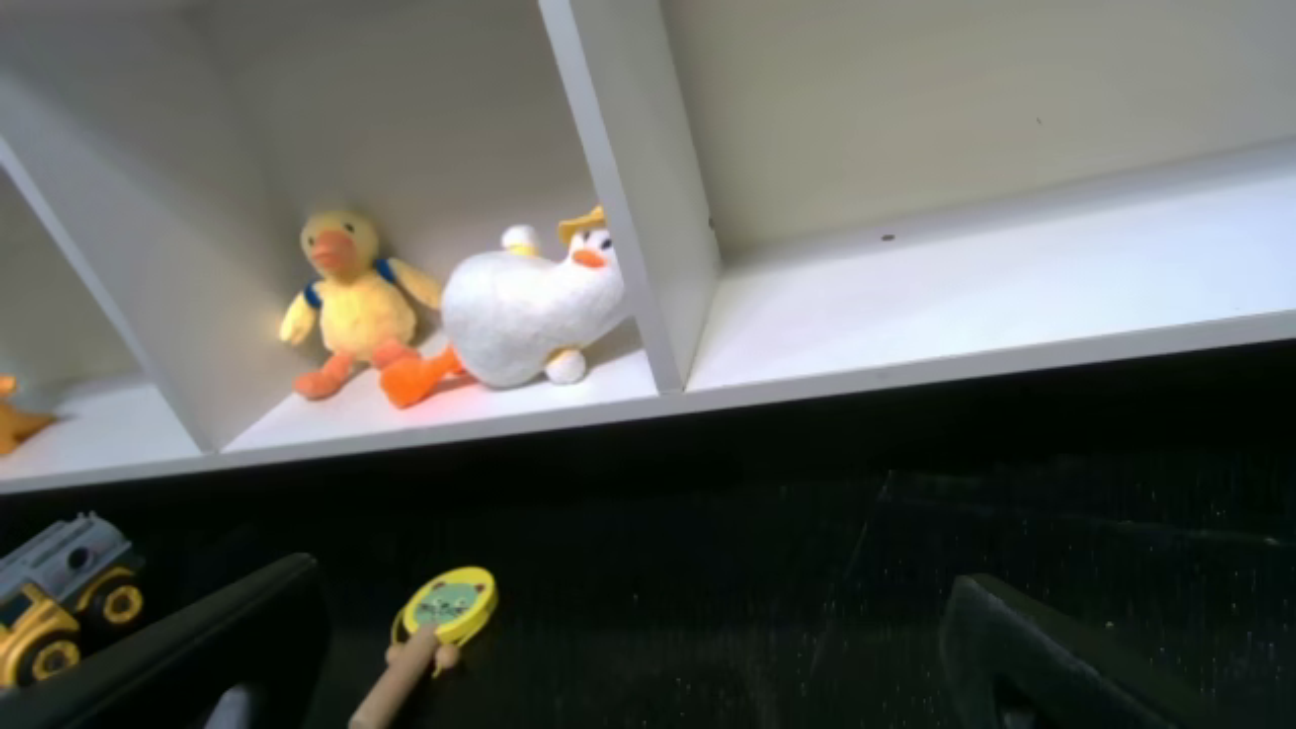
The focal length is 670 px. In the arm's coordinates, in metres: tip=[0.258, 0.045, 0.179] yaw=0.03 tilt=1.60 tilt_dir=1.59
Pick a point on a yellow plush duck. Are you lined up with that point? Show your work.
Yellow plush duck: pixel (357, 304)
Where the gripper would land if lowered straight down: below the picture
Offset right in the picture ~ -0.225 m
Offset up in the picture ~ 0.352 m
Picture right, in the arm's axes = (cos(yaw), sin(yaw)) = (cos(0.03), sin(0.03)) = (1.000, 0.030)
Picture up, in the arm's axes = (-sin(yaw), cos(yaw)) = (-0.030, 1.000)
Move = offset right * picture right + offset up * picture up = -0.225 * (1.000, 0.030) + 0.352 * (-0.030, 1.000) = (-0.236, 0.345) m
Goal = tip + move = (0.258, 0.045) + (-0.236, 0.345) = (0.022, 0.390) m
Distance to move = sqrt((-0.236)**2 + 0.345**2) = 0.418 m
Lined up (within 0.02 m)? 0.418 >= 0.02, so no
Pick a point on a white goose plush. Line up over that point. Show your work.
White goose plush: pixel (529, 306)
Where the gripper would land if lowered straight down: below the picture
Offset right in the picture ~ -0.079 m
Offset up in the picture ~ 0.252 m
Picture right, in the arm's axes = (cos(yaw), sin(yaw)) = (cos(0.03), sin(0.03)) = (1.000, 0.030)
Picture up, in the arm's axes = (-sin(yaw), cos(yaw)) = (-0.030, 1.000)
Move = offset right * picture right + offset up * picture up = -0.079 * (1.000, 0.030) + 0.252 * (-0.030, 1.000) = (-0.087, 0.250) m
Goal = tip + move = (0.258, 0.045) + (-0.087, 0.250) = (0.171, 0.295) m
Distance to move = sqrt((-0.087)**2 + 0.250**2) = 0.265 m
Lined up before the move (within 0.02 m)? 0.265 >= 0.02, so no
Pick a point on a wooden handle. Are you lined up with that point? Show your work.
Wooden handle: pixel (408, 669)
Where the gripper would land if lowered straight down: below the picture
Offset right in the picture ~ -0.166 m
Offset up in the picture ~ 0.139 m
Picture right, in the arm's axes = (cos(yaw), sin(yaw)) = (cos(0.03), sin(0.03)) = (1.000, 0.030)
Picture up, in the arm's axes = (-sin(yaw), cos(yaw)) = (-0.030, 1.000)
Move = offset right * picture right + offset up * picture up = -0.166 * (1.000, 0.030) + 0.139 * (-0.030, 1.000) = (-0.170, 0.134) m
Goal = tip + move = (0.258, 0.045) + (-0.170, 0.134) = (0.088, 0.179) m
Distance to move = sqrt((-0.170)**2 + 0.134**2) = 0.216 m
Lined up (within 0.02 m)? 0.216 >= 0.02, so no
